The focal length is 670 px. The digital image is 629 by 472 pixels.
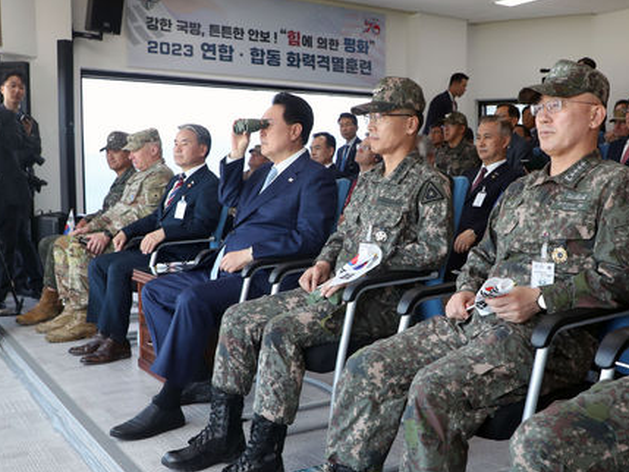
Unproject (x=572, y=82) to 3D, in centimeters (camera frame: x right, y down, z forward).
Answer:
(72, -43, 181)

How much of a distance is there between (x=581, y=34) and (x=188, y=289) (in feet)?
24.7

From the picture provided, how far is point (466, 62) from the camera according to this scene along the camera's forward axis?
9.12m

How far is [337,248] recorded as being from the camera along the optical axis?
101 inches

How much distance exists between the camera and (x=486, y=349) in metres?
1.64

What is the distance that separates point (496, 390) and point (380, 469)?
0.40 m

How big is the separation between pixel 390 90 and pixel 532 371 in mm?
1246

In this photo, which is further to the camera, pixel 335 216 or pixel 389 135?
pixel 335 216

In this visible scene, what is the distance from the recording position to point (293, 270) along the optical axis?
2.60 metres

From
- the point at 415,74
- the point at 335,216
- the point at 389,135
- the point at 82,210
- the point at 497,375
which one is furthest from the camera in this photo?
the point at 415,74

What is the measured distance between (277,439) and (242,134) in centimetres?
158

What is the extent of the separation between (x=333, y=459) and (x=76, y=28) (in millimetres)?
6011

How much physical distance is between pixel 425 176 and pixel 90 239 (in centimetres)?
225

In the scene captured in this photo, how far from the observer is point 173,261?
147 inches

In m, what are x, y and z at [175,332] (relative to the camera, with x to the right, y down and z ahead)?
(-0.52, 0.36, 2.60)

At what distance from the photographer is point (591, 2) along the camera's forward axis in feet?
25.1

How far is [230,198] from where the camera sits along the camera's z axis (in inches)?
131

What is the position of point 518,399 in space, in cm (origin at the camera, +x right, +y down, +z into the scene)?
(50, 40, 163)

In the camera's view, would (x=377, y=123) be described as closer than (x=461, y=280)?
No

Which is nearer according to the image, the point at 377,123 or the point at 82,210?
the point at 377,123

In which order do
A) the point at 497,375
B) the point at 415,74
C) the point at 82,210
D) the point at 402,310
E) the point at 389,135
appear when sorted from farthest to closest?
1. the point at 415,74
2. the point at 82,210
3. the point at 389,135
4. the point at 402,310
5. the point at 497,375

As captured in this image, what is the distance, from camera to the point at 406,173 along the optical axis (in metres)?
2.35

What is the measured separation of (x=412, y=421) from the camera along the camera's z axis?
1.52 meters
